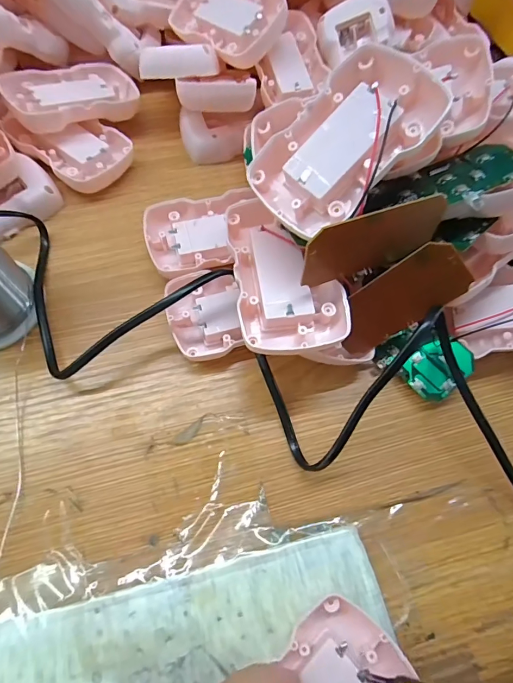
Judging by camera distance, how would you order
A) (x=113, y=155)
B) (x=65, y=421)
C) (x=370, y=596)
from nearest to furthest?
(x=370, y=596) → (x=65, y=421) → (x=113, y=155)

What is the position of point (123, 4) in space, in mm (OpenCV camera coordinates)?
(-98, -247, 297)

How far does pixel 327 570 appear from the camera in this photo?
198mm

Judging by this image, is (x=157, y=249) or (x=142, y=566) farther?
(x=157, y=249)

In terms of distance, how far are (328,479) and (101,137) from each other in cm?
27.9

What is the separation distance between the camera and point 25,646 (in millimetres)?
182

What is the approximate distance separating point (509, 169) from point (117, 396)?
0.24 m

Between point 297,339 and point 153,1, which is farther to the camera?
point 153,1

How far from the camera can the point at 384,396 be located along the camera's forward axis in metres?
0.24

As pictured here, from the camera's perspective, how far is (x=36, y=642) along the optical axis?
7.18 inches

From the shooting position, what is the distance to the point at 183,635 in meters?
0.18

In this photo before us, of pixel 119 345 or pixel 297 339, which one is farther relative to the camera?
pixel 119 345

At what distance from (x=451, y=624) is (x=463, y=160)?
0.23 metres

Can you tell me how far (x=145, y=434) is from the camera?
0.737 ft

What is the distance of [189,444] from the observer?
0.22 metres

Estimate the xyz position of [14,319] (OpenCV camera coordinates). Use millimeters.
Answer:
(-146, -13, 245)

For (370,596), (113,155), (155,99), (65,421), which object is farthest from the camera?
(155,99)

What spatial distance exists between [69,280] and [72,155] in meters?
0.09

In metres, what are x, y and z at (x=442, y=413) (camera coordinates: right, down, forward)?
(0.109, 0.042, 0.238)

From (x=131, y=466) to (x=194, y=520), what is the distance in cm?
4.4

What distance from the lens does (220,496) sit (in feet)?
0.70

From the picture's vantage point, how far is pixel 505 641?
19.6cm

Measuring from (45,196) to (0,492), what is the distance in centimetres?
18.5
